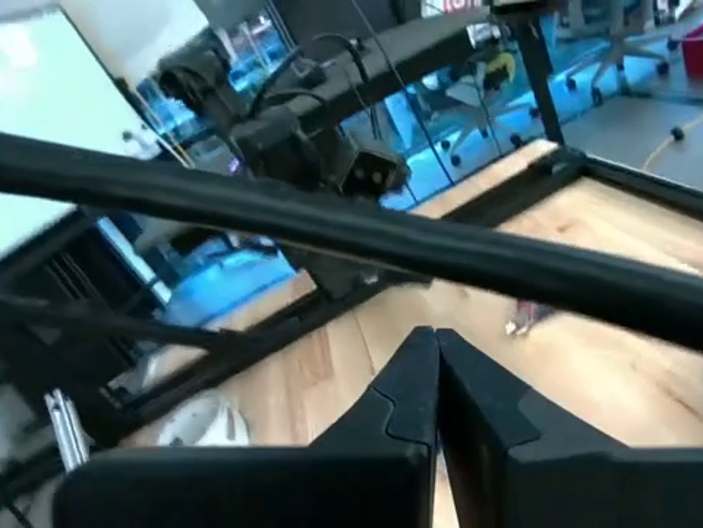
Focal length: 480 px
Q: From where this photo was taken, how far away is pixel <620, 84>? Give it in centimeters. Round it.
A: 282 cm
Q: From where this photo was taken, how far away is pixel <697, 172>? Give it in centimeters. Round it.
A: 176 cm
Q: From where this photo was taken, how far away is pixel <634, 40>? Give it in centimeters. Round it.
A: 287 cm
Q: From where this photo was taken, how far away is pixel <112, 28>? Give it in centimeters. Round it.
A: 286 cm
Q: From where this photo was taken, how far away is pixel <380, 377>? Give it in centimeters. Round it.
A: 8 cm
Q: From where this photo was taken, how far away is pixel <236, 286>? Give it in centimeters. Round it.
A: 307 cm
